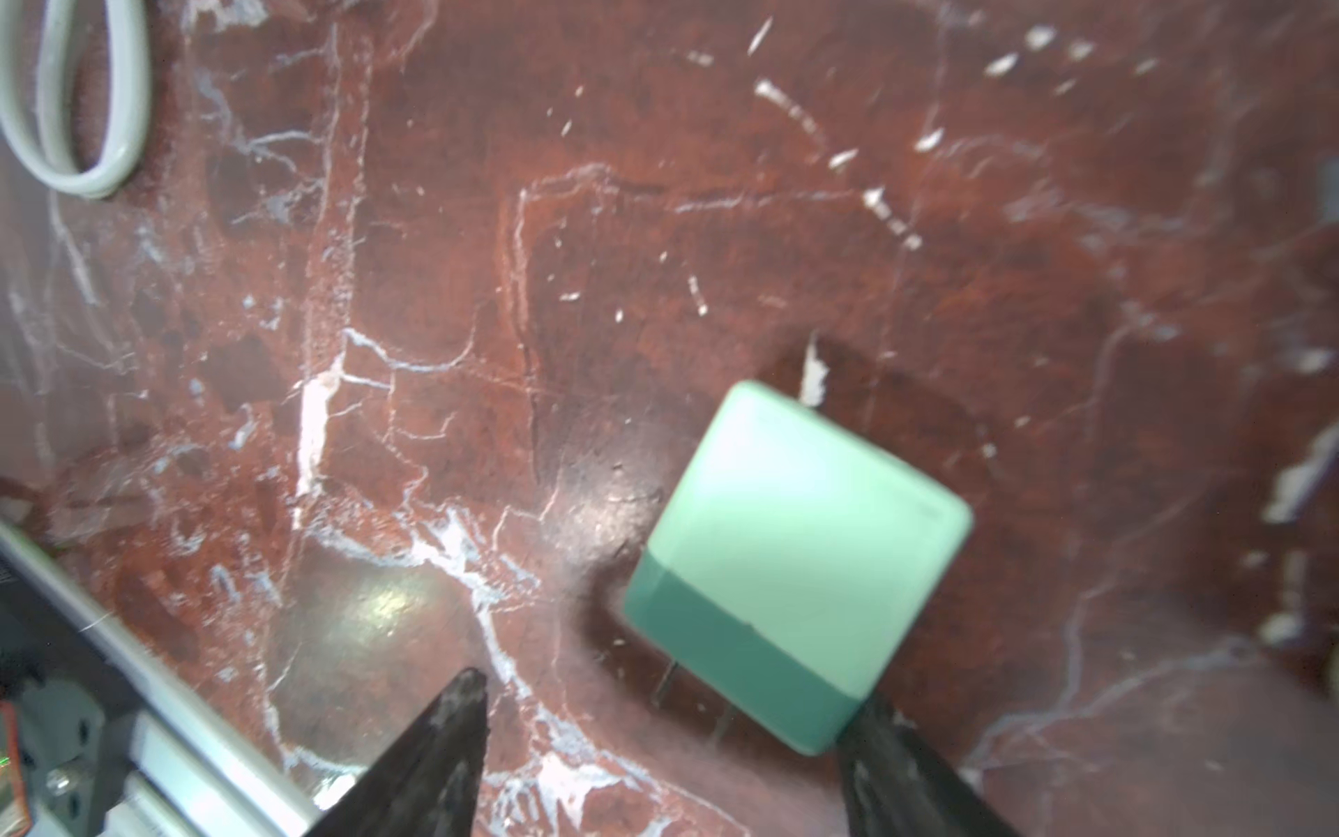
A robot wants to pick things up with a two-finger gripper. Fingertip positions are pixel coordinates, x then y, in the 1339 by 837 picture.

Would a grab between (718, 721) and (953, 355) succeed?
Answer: Yes

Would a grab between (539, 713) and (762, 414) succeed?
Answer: No

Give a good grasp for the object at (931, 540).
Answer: [[651, 444], [943, 636]]

